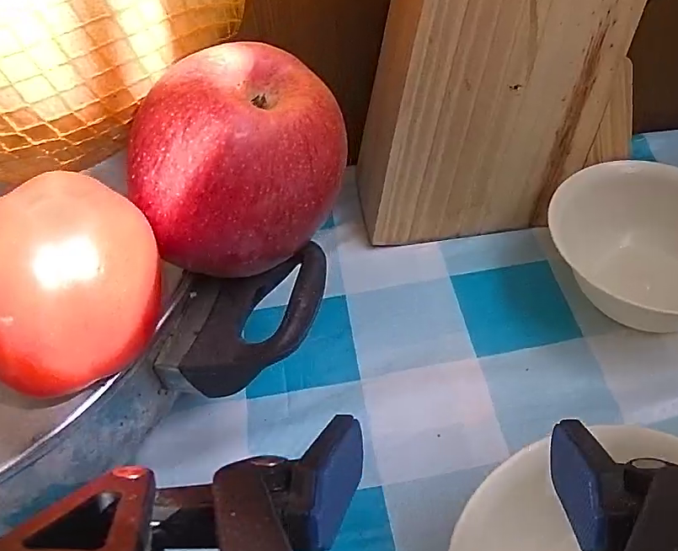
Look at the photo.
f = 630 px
> Work out how far the surface at (73, 105) is from the camera's viewpoint. Measure in metres. Roughly is fine. Return JSON.
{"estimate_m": 0.20}
> I'm checking: the table at (494, 366) further than 0.12 m from the camera? Return JSON.
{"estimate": true}
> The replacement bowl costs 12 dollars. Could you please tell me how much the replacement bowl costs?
12 dollars
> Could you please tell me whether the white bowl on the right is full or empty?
It looks empty.
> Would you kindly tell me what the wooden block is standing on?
A checked cloth
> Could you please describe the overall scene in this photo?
A red apple and a shiny, reddish tomato-like item rest on a metal pan with a black handle, on a blue and white checked cloth. A wooden block, a white bowl and part of another pale, round dish are also on the cloth, with orange netting at the upper left. Dark gripper jaws reach in from the bottom edge.
> Let me know the depth of the surface at (147, 543). Measure in metres. Roughly is fine. Return JSON.
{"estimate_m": 0.08}
